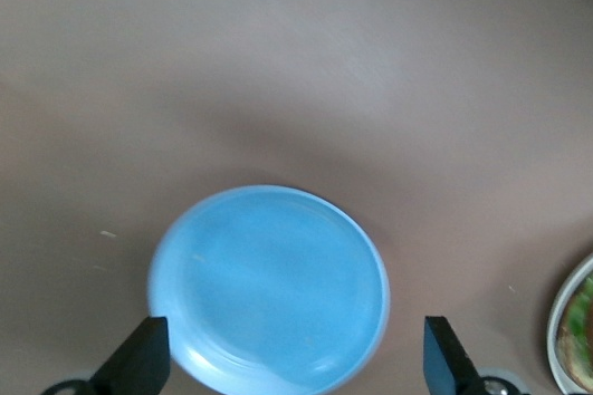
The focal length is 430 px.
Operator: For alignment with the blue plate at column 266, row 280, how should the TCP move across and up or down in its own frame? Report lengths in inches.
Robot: 1.7 left, then 2.4 down
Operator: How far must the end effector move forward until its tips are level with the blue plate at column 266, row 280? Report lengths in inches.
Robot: 8.4
